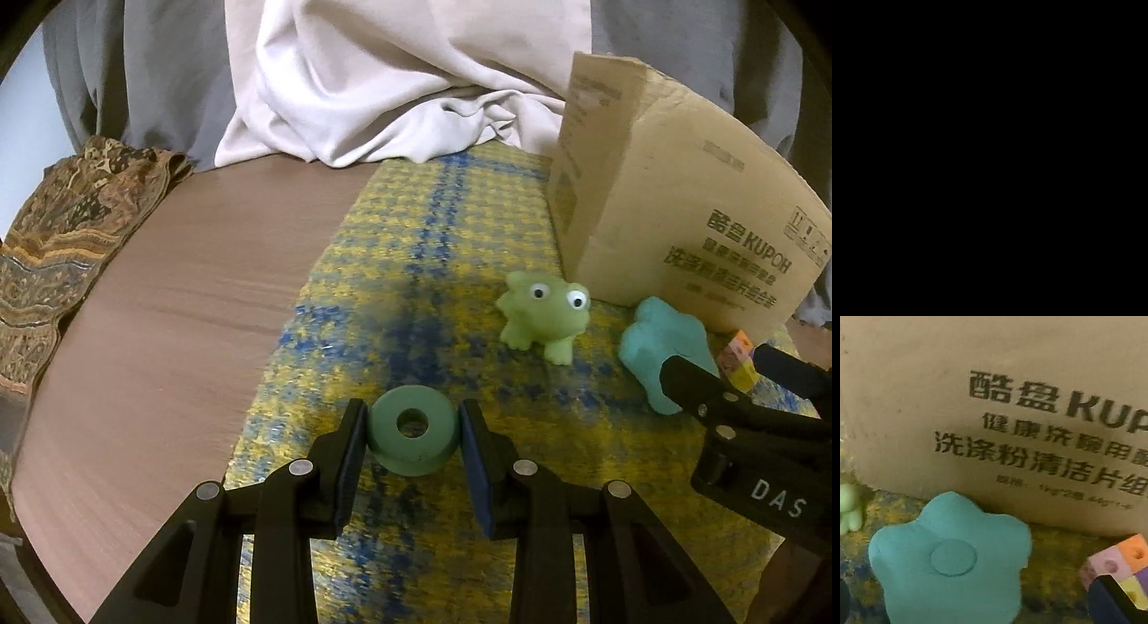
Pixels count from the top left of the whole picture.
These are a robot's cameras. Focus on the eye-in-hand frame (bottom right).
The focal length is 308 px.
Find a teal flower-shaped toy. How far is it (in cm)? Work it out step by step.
Pixel: (951, 560)
Endpoints: (873, 572), (1029, 554)
Size in pixels = √((1029 - 873)² + (572 - 554)²) = 157 px
Real size ≈ 7.5 cm
Depth = focal length × real size / size in pixels = 308 × 7.5 / 157 = 14.7 cm
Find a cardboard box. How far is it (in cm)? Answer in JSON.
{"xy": [1038, 389], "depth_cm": 10.5}
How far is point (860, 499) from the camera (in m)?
0.173
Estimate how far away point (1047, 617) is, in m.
0.143
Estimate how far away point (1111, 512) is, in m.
0.148
